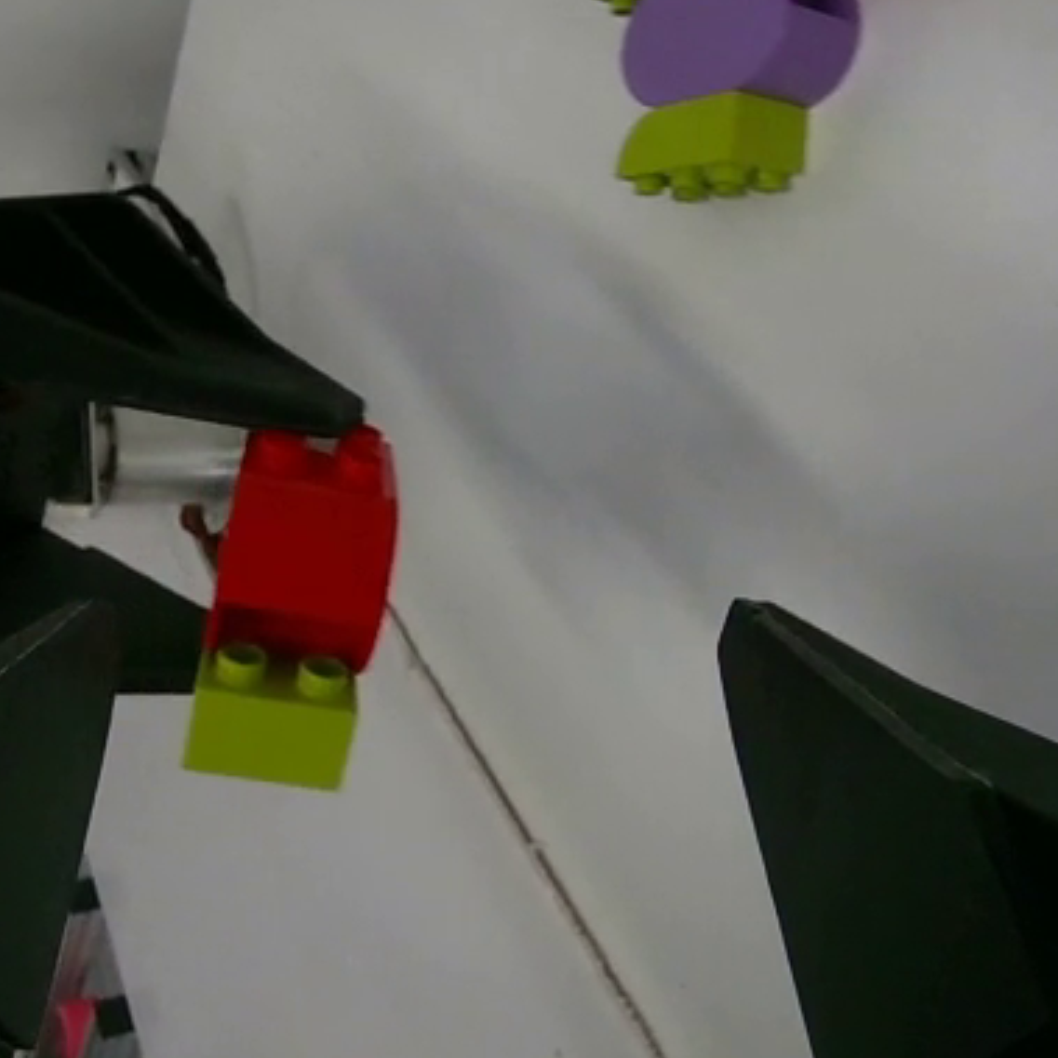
To nest the green lego at (272, 718) onto the purple lego at (732, 20), which horizontal direction must the green lego at (272, 718) move as the camera sees it: left or right?
right
After turning this image a quarter turn counterclockwise, is the purple lego at (732, 20) below or above the green lego at (272, 718)?
above
